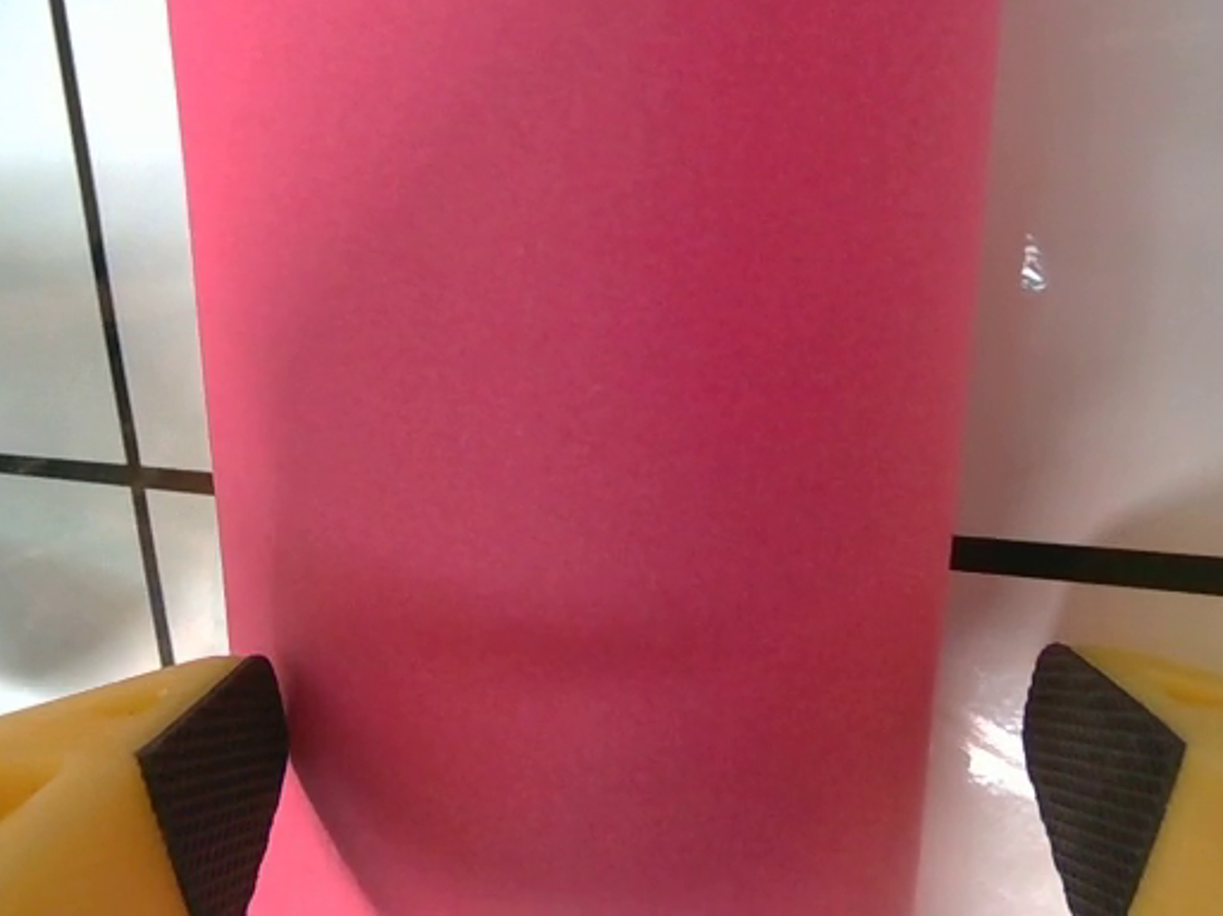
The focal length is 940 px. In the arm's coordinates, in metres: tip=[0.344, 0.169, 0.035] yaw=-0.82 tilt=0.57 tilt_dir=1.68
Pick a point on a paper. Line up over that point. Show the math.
Paper: at (587, 320)
Where the gripper would land: (654, 701)
Error right in the image ≈ 0.002 m
Error up in the image ≈ 0.039 m
Image right, in the arm's axes = (cos(yaw), sin(yaw)) = (cos(-0.82), sin(-0.82)) = (0.682, -0.731)
Image up, in the arm's axes = (-sin(yaw), cos(yaw)) = (0.731, 0.682)
Move = error right * image right + error up * image up = 0.002 * (0.682, -0.731) + 0.039 * (0.731, 0.682) = (0.030, 0.025) m
Target = tip + move = (0.344, 0.169) + (0.030, 0.025) = (0.374, 0.194) m
Distance to move = sqrt(0.030^2 + 0.025^2) = 0.039 m
Lined up before the move (within 0.02 m)? 0.039 >= 0.02, so no
